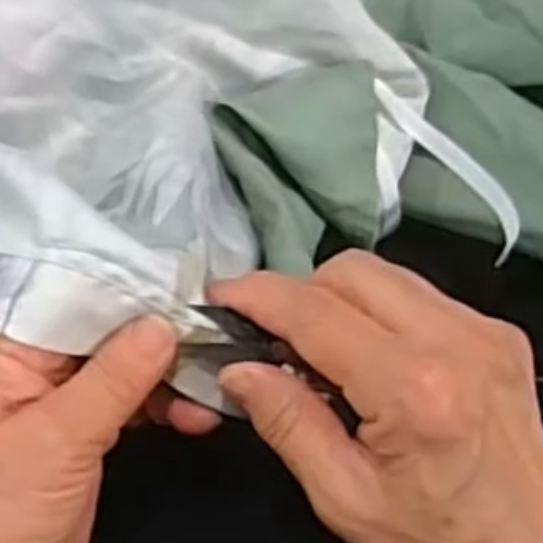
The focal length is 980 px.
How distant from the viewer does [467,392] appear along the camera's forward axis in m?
0.30

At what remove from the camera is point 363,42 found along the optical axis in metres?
0.45

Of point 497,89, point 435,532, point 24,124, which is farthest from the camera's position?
point 497,89

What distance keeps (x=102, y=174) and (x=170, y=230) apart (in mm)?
70

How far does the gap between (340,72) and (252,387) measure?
0.17m

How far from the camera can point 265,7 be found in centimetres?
43.0

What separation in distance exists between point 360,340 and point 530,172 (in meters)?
0.17

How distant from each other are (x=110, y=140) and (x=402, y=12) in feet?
0.55

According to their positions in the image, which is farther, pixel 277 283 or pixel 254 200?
pixel 254 200

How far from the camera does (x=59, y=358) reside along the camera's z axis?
328 millimetres

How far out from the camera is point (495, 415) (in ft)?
1.00

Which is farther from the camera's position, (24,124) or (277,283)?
(24,124)

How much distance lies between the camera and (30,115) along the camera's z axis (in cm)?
39.8

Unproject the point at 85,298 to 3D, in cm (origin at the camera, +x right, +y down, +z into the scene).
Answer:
(-6.2, 0.9, 32.4)

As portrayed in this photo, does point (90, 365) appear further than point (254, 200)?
No

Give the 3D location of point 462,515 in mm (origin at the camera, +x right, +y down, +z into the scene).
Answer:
(56, 72, 301)

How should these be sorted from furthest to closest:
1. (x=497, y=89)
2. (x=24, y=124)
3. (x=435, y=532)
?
(x=497, y=89) → (x=24, y=124) → (x=435, y=532)

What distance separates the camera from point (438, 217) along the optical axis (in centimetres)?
46.1

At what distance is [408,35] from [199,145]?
0.14 meters

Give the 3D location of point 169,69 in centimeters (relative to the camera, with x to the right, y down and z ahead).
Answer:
(-4.6, -9.0, 42.8)

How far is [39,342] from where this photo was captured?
1.054ft

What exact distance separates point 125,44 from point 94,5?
2.1cm

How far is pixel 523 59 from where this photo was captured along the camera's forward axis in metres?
0.46
